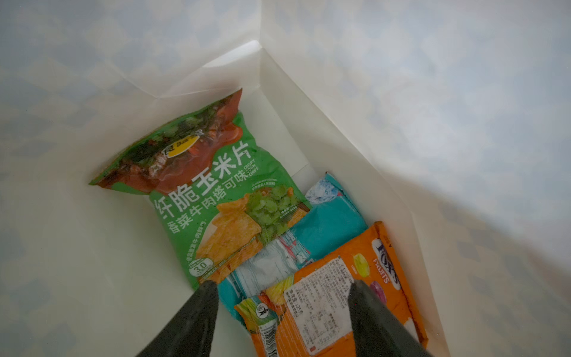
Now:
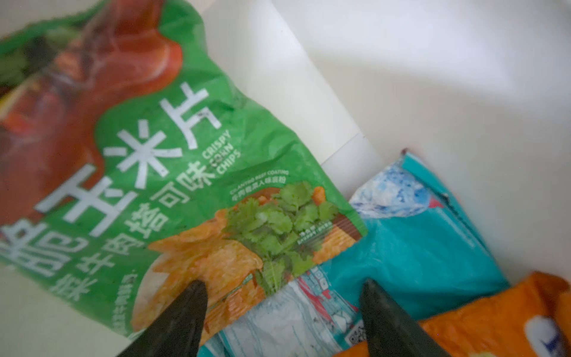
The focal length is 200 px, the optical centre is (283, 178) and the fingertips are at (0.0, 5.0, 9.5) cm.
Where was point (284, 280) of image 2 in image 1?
[273, 238]
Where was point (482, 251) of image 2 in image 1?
[357, 214]
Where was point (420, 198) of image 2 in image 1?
[334, 192]
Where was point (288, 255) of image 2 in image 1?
[275, 225]
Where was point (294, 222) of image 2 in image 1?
[278, 206]
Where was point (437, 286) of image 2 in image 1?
[341, 231]
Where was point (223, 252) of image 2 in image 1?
[242, 221]
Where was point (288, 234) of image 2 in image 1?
[275, 212]
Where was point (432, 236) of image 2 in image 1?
[339, 209]
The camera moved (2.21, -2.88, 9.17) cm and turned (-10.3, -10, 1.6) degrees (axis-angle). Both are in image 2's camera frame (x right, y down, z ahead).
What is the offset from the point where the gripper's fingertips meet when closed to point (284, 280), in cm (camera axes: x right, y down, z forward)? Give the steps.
Match in image 1: (273, 238)
Lens distortion: small
With the camera's turn undone = (273, 238) rotated by (10.3, 10, -1.6) degrees = (309, 200)
Parallax in y = 200 − 280 = -80 px
Pixels from centre = 200 − 178 = 22 px
Depth = (focal length × move down − pixels from centre × move ahead) ÷ parallax = (200 × (-2.88) − 22 × 9.17) ÷ (-80) = (-576 − 201.74) ÷ (-80) = -777.74 ÷ (-80) = 9.7 cm
Right of the camera ≈ 0.1 cm
Down from the camera ≈ 4.7 cm
From the fingertips = (right, down, depth) − fingertips = (0.1, 4.7, 9.7) − (0.0, 5.0, 9.5) = (0.1, -0.3, 0.2) cm
Between the fingers? yes
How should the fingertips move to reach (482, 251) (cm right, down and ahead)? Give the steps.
Match in image 1: (357, 214)
Lens distortion: small
With the camera's turn undone = (357, 214) rotated by (10.3, 10, -1.6) degrees = (399, 176)
Parallax in x = 399 − 482 = -83 px
Pixels from centre = 399 − 283 = 116 px
Depth = (focal length × move right − pixels from centre × move ahead) ÷ parallax = (200 × 2.21 − 116 × 9.17) ÷ (-83) = (442 − 1063.72) ÷ (-83) = -621.72 ÷ (-83) = 7.5 cm
Right of the camera = (x − centre x) × depth ÷ focal length = (482 − 283) × 7.5 ÷ 200 = 7.5 cm
Down from the camera = (y − centre y) × depth ÷ focal length = (251 − 178) × 7.5 ÷ 200 = 2.7 cm
From the fingertips = (right, down, depth) − fingertips = (7.5, 2.7, 7.5) − (0.0, 5.0, 9.5) = (7.5, -2.3, -2.0) cm
Between the fingers? no
